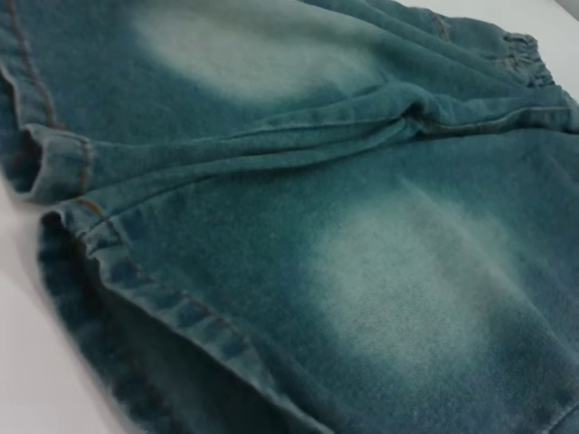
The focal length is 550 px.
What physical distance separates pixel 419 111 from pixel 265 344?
194 millimetres

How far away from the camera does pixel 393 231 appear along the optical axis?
0.30m

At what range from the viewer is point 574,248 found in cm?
37.6

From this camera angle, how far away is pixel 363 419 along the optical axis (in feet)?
0.73

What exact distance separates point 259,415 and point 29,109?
16.1cm

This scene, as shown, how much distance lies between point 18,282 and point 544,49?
64.4cm

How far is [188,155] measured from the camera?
0.25m

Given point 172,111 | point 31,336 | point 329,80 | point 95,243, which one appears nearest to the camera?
point 31,336

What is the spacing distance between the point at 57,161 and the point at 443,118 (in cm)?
24.7

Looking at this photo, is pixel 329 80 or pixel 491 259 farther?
pixel 329 80

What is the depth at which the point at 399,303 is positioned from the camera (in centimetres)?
27.3

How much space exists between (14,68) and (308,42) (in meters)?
0.20

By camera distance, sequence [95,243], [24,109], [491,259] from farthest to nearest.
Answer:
1. [491,259]
2. [24,109]
3. [95,243]

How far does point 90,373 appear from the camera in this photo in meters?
0.19

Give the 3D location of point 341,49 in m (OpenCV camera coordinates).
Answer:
(0.041, -0.122, 0.394)

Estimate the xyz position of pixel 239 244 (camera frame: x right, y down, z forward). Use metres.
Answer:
(-0.020, 0.011, 0.250)

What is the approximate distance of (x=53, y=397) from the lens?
181 mm

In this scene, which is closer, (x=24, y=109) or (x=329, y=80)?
(x=24, y=109)

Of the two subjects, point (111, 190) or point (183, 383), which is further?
point (111, 190)

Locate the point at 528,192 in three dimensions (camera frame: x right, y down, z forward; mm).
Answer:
(174, -20, 396)

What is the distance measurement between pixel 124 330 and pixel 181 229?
5.4 centimetres

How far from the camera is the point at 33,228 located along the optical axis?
214mm

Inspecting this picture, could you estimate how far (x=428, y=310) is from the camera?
0.28 m
